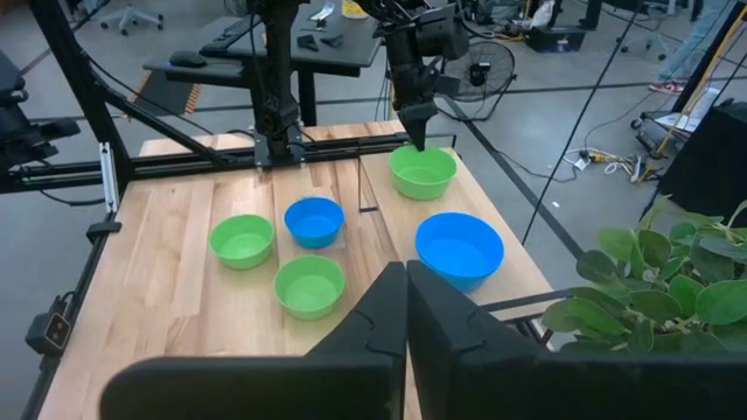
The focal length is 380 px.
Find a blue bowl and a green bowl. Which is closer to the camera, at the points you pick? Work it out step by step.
Blue bowl: pixel (315, 217), depth ~ 82.0 cm
Green bowl: pixel (309, 279), depth ~ 69.2 cm
Compare the depths: 69.2 < 82.0
Closer: green bowl
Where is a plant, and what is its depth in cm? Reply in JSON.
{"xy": [662, 303], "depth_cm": 22.9}
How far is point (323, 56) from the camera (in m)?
1.158
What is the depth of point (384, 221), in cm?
61.1
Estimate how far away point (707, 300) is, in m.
0.214
